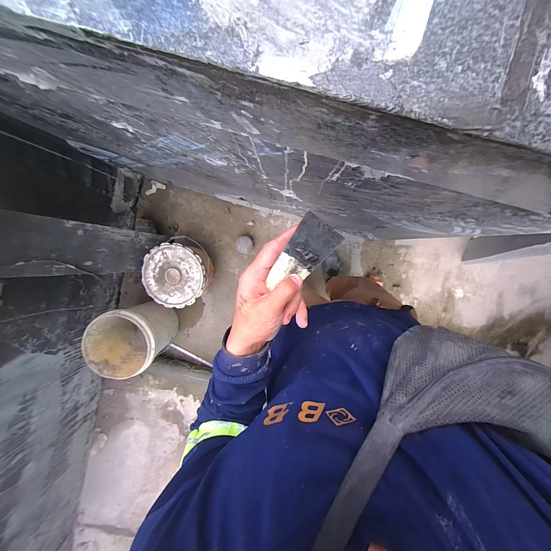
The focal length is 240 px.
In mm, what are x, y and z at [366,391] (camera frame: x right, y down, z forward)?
(101, 130, 271)

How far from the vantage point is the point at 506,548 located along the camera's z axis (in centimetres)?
13.2

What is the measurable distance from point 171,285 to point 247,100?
1.096 metres

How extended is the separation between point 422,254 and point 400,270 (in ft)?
0.441

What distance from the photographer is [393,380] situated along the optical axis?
0.248 metres

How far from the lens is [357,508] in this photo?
16.3 centimetres

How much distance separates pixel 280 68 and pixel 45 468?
1931mm

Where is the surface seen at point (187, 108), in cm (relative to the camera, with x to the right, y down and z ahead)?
(-9.9, -18.7, 27.3)

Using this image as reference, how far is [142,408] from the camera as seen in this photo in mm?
1494

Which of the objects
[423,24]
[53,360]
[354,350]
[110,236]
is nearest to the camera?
[423,24]

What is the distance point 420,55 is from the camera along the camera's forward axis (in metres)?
0.164

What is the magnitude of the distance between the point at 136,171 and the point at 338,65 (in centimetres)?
127.5

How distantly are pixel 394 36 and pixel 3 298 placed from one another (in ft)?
4.184

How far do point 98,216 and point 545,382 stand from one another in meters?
1.414

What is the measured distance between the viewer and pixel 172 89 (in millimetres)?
232

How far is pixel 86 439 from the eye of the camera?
149.5cm

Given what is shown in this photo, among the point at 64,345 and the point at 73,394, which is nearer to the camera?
the point at 64,345

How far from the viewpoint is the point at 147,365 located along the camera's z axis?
1.117m

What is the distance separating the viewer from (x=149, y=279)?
1.174m

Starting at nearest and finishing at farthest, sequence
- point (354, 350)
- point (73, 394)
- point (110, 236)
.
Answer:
point (354, 350), point (110, 236), point (73, 394)

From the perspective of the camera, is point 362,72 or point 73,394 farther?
point 73,394

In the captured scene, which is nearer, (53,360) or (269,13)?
(269,13)

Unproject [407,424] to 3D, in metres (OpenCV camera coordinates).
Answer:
(0.115, 0.129, 0.213)
